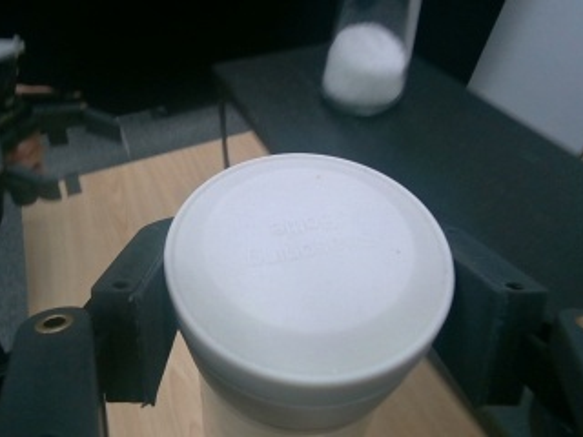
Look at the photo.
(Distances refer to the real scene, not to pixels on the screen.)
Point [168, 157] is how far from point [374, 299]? 0.753 m
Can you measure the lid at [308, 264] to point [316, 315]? 0.012 m
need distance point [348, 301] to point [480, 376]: 0.033 m
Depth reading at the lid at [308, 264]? 0.087 m
